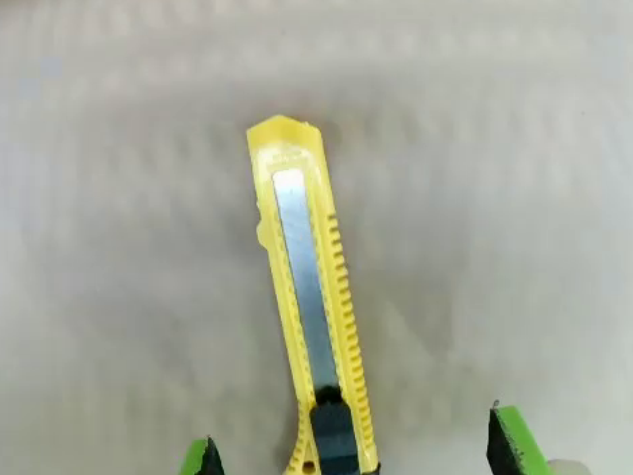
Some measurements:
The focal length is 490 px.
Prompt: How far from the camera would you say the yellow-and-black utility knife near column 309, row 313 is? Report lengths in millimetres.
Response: Around 154mm.

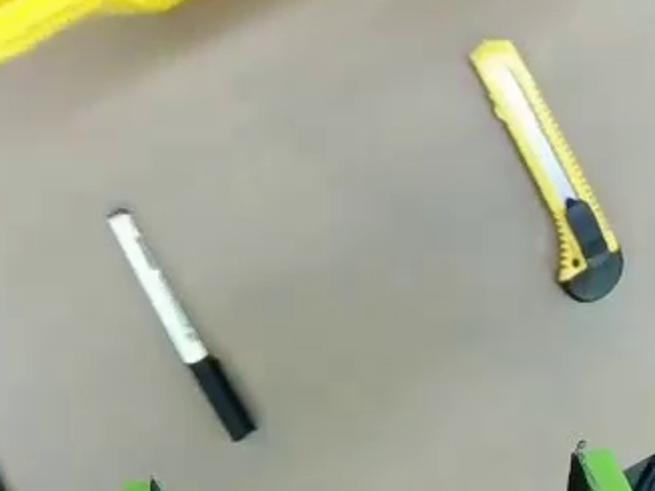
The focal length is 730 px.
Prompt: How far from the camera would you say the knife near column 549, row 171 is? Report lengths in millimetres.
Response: Around 360mm.

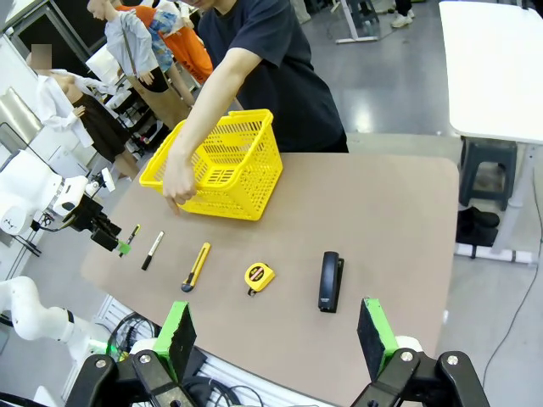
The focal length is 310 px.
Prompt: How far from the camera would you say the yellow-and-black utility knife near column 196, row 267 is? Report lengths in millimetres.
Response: Around 781mm.

